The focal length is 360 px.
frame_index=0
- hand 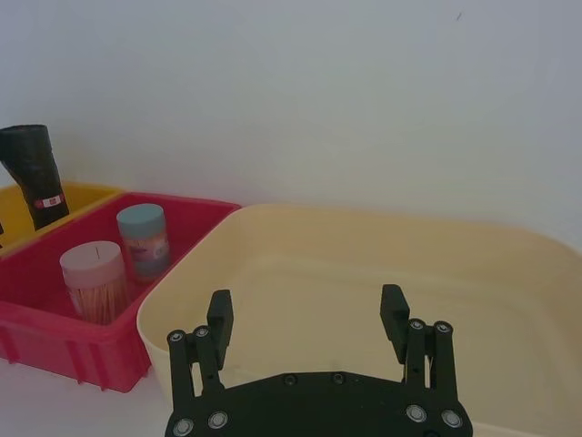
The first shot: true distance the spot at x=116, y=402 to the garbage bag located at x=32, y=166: 29.5 centimeters
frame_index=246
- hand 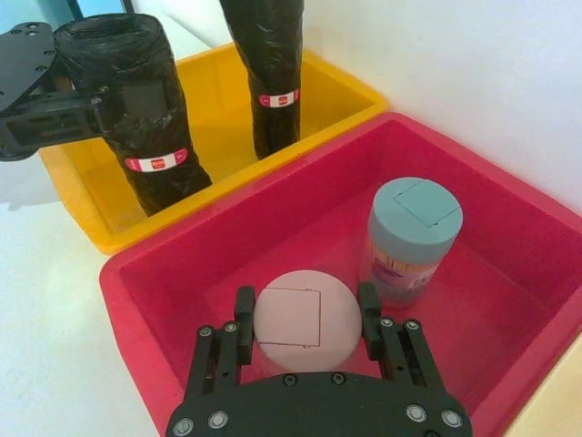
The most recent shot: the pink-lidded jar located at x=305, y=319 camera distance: 15.3 centimeters
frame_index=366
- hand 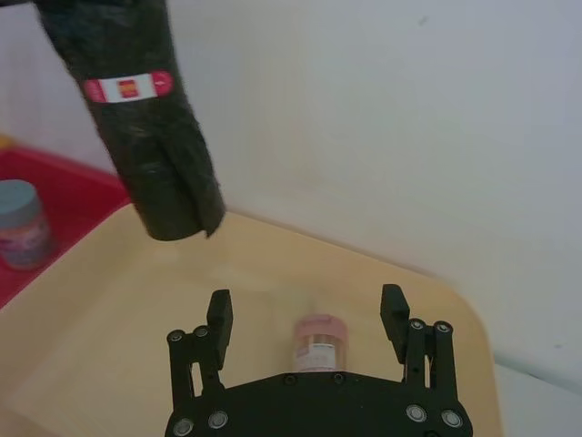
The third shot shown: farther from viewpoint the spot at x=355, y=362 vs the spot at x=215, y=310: the spot at x=355, y=362
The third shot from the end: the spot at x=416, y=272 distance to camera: 40.7 centimeters
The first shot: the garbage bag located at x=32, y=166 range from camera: 41.2 centimeters
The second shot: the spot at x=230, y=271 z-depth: 25.7 centimeters
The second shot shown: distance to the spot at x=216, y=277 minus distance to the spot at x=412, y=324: 11.0 centimeters
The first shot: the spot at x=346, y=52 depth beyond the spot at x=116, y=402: 7.4 centimeters
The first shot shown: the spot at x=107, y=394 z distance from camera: 28.8 centimeters
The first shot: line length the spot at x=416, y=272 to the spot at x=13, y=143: 47.8 centimeters
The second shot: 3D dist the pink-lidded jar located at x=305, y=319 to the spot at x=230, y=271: 11.5 centimeters
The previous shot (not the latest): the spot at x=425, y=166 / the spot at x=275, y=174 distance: 11.6 centimeters
